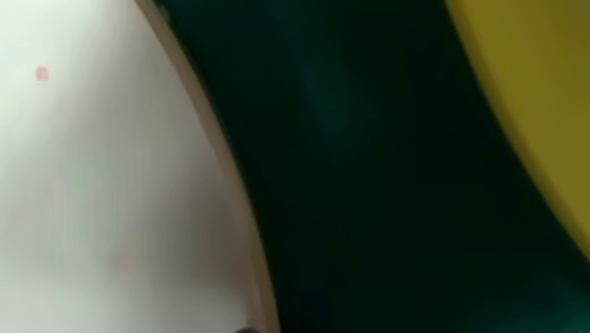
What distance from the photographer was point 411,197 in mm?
90

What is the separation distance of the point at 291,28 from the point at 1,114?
0.049m

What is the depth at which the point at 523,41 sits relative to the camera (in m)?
0.080

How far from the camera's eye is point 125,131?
9.9 cm

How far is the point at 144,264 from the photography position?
4.07 inches

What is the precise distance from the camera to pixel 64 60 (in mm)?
98

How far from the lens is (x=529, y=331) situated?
0.092 metres

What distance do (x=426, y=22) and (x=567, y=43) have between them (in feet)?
0.054

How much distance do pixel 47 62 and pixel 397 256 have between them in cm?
5.7

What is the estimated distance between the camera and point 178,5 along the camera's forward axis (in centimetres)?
9.1

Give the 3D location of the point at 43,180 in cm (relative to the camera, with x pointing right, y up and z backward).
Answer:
(-3.9, -0.2, -10.5)

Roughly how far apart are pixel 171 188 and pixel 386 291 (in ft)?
0.110

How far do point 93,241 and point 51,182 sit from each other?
0.036ft

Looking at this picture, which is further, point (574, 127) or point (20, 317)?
point (20, 317)

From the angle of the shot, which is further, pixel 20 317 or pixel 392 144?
pixel 20 317

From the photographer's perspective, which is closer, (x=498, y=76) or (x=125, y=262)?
(x=498, y=76)

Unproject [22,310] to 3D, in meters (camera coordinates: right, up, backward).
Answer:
(-0.045, -0.023, -0.112)

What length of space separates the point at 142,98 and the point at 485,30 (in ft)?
0.156

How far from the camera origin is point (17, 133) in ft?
0.339

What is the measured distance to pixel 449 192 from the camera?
89 mm

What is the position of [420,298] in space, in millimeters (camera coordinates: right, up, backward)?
(17, -18, -94)
